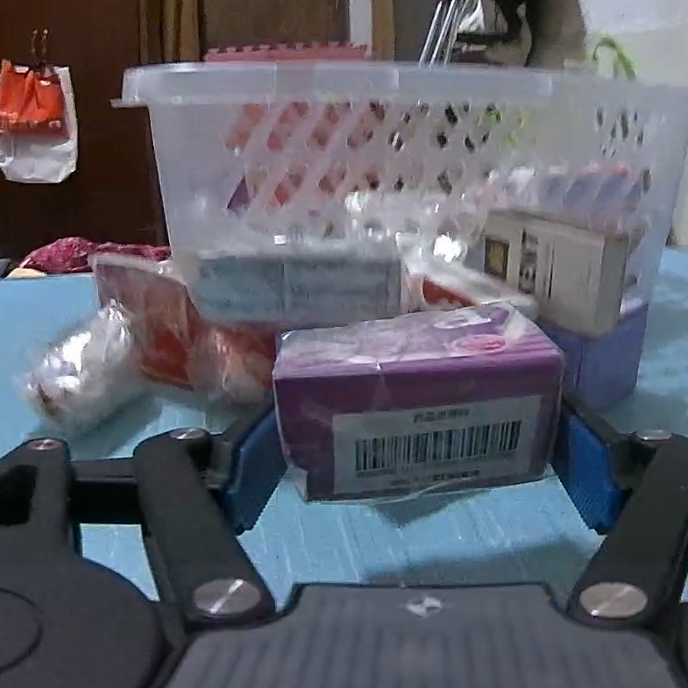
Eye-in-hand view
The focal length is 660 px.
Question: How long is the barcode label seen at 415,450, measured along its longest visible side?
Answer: It measures roughly 4.3 cm.

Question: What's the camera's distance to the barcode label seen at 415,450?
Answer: Depth: 13.2 cm.

